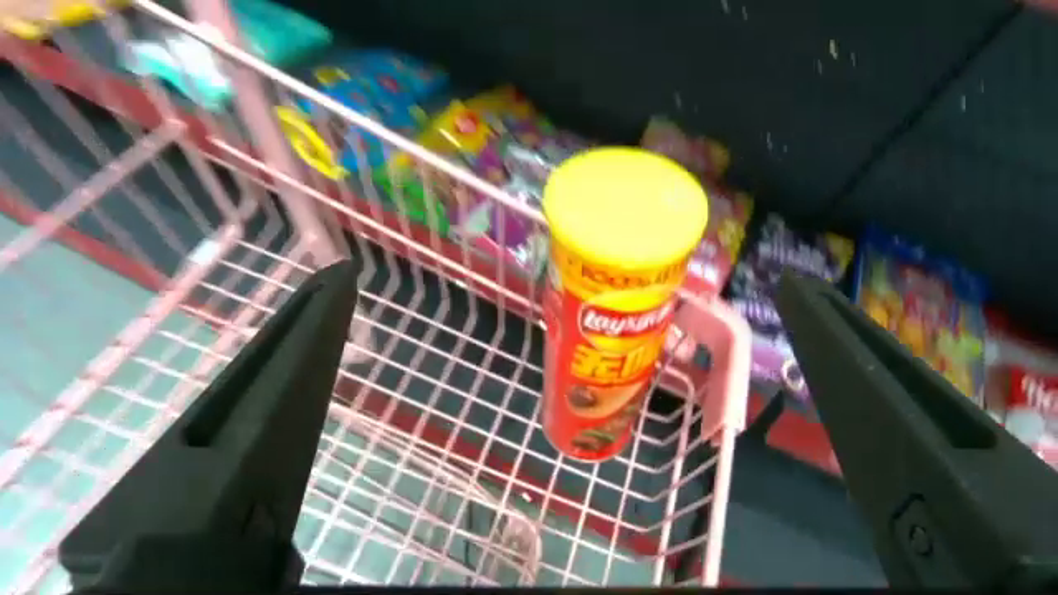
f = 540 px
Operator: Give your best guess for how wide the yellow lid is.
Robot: It's about 6.8 cm across.
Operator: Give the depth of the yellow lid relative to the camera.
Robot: It's about 22.4 cm away.
